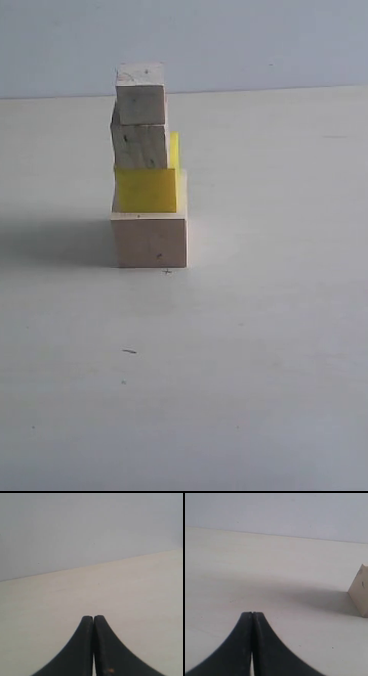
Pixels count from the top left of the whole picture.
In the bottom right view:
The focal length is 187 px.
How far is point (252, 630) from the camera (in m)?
0.095
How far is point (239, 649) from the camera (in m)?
0.075
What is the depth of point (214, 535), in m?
0.624
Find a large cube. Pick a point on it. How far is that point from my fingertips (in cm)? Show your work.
Where the fingertips would meet: at (254, 626), depth ≈ 12.0 cm
Large cube: at (363, 593), depth ≈ 38.7 cm
Ahead = object depth − fingertip depth = 38.7 − 12.0 = 26.7 cm
Right of the fingertips ≈ 22.6 cm
Down from the fingertips ≈ 0.3 cm
Straight-line distance = √(ahead² + right² + down²) = √(26.7² + 22.6² + 0.3²) = 35.0 cm
